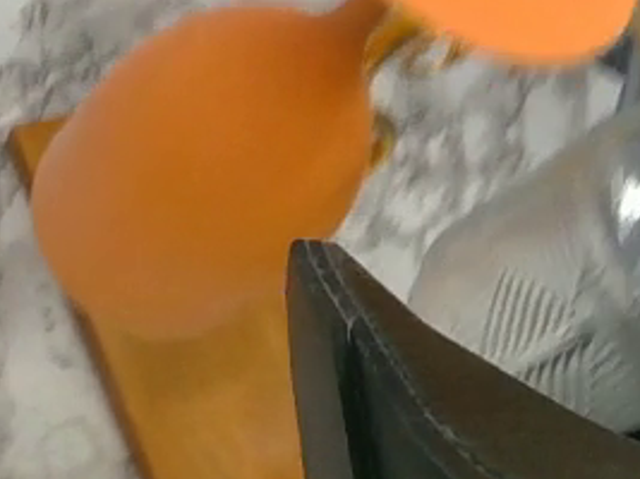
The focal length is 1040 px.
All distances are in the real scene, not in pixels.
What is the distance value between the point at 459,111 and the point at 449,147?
0.032 meters

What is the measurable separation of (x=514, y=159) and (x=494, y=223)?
0.419 metres

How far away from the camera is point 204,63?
0.251 metres

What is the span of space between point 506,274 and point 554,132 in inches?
18.26

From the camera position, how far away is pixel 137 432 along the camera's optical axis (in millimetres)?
464

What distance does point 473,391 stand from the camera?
95 millimetres

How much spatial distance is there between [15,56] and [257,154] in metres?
0.330

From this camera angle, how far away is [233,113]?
0.246m

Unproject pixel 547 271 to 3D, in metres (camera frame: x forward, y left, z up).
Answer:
(0.255, -0.052, -0.007)

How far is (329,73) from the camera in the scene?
251 mm

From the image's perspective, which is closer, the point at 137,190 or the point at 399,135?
the point at 137,190

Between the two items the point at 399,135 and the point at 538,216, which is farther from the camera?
the point at 399,135

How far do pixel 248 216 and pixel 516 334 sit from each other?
0.071 m

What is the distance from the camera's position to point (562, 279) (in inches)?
9.93

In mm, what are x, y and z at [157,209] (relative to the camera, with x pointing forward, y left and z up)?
(258, 41, 8)

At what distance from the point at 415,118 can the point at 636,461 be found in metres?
0.583

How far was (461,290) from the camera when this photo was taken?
0.276 m

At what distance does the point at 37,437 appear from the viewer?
459 millimetres

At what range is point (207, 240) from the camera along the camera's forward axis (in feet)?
0.855

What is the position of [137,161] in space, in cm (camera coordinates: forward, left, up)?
(25.5, 4.6, 2.0)
